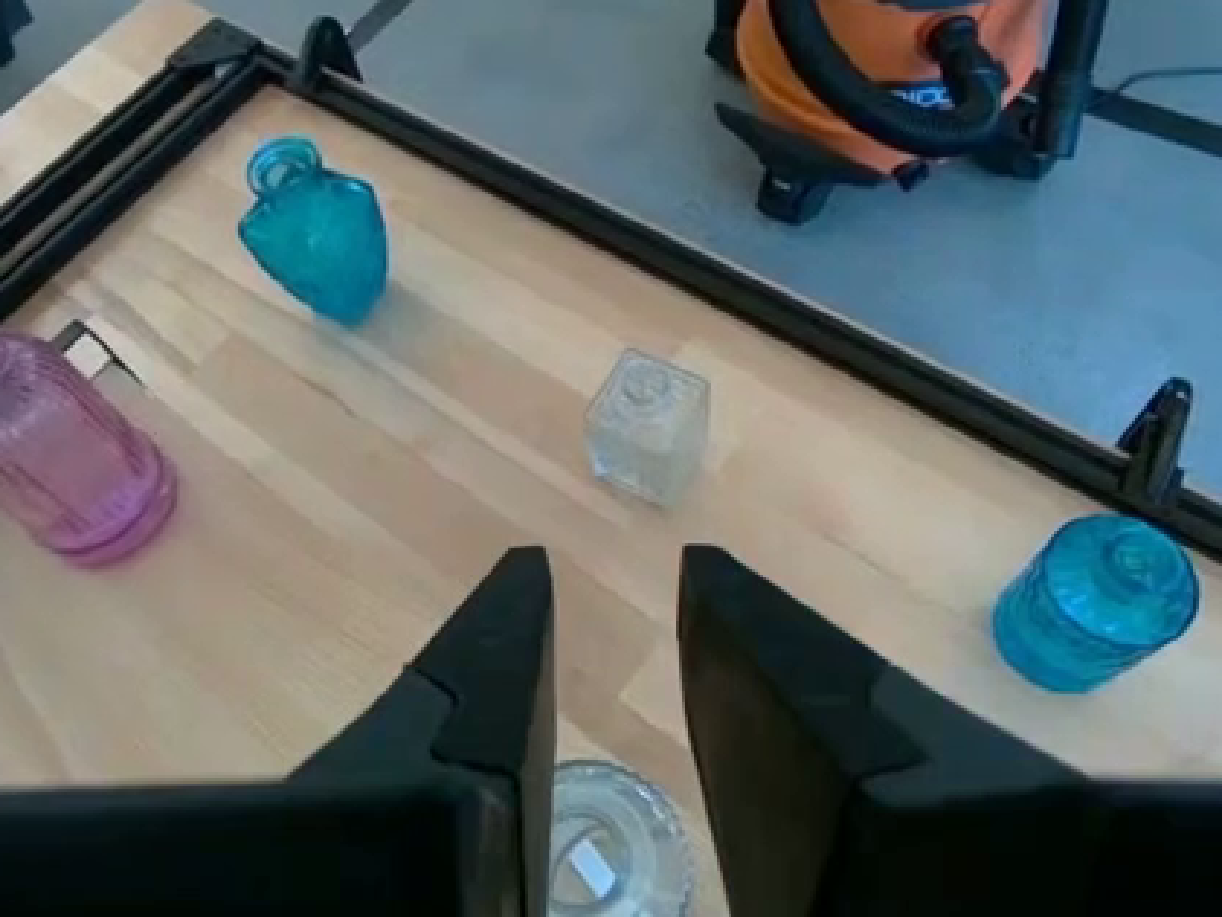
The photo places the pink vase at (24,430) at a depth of 35.3 centimetres.
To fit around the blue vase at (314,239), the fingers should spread 10.8 centimetres.
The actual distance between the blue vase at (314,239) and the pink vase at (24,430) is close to 26.4 centimetres.
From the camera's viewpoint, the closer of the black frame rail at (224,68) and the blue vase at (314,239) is the blue vase.
